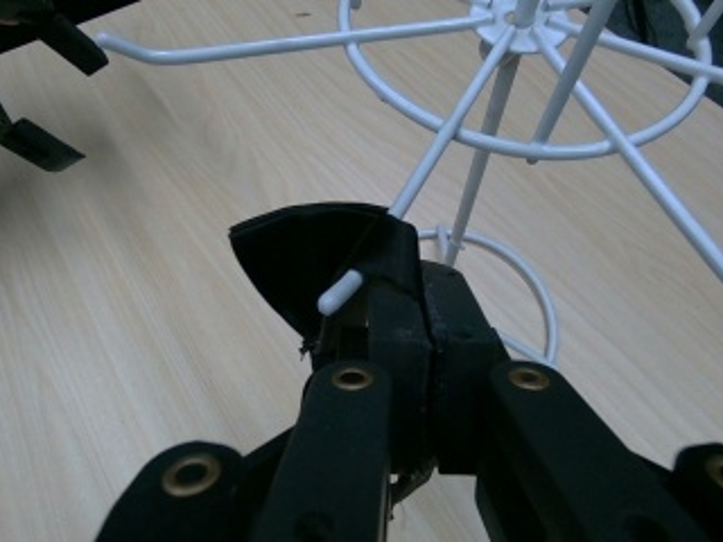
> Which is closer to where the photo was taken from, the surface at (132, 208) or the surface at (477, 165)?
the surface at (477, 165)
> I need to know: is the surface at (642, 493) nearer the camera than the surface at (317, 93) is? Answer yes or no.
yes
> Length of the straight line joining the surface at (642, 493) and the surface at (132, 208), in inches? Round it.
about 14 inches
> camera to the surface at (116, 400) distance pls
Give it in inches. Round it.
about 11 inches
> Determine whether the surface at (529, 251) or the surface at (195, 32) is closer to the camera.
the surface at (529, 251)
